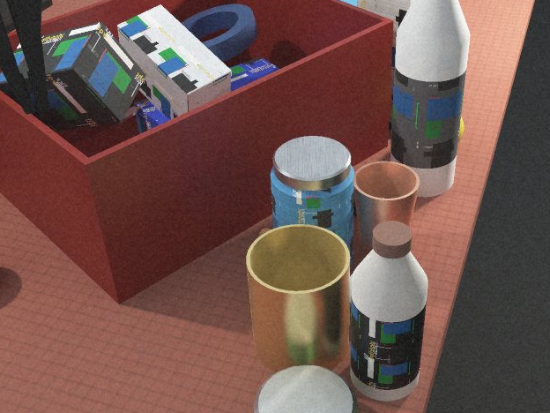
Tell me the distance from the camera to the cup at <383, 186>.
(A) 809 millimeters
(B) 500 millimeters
A
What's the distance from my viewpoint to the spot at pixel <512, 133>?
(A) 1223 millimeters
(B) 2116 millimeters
B
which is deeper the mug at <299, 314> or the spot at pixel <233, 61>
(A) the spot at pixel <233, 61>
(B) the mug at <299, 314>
A
